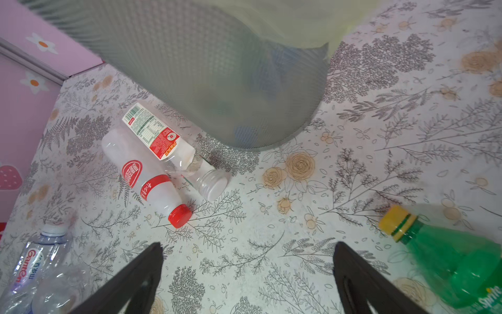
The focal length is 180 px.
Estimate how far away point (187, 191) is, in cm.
29.6
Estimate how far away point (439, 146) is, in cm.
20.1
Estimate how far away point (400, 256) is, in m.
0.185
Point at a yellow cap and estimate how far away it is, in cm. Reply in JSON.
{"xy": [391, 221], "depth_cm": 17.4}
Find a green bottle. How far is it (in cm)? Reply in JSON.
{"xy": [436, 247], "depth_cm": 15.4}
